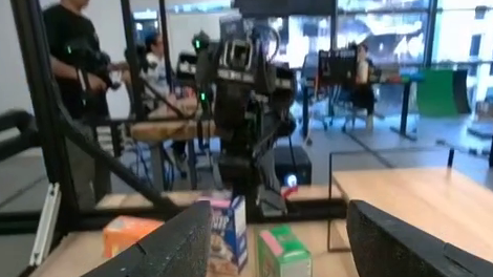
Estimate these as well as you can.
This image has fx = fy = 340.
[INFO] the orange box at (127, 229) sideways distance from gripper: Left 0.18 metres
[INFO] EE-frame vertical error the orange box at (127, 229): Down 0.19 metres
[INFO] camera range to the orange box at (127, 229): 0.45 metres
